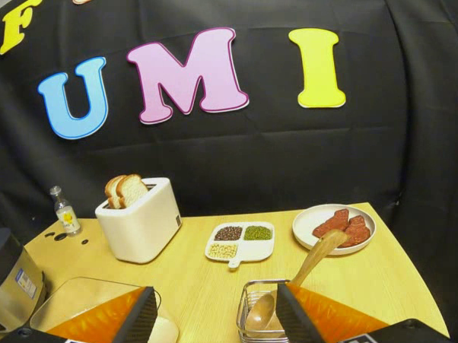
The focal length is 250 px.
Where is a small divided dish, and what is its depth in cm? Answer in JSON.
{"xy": [233, 249], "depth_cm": 52.8}
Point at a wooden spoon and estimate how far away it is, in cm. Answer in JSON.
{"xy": [260, 319], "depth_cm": 27.0}
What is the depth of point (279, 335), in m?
0.235
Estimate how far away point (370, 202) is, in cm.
79.0
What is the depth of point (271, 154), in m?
0.748
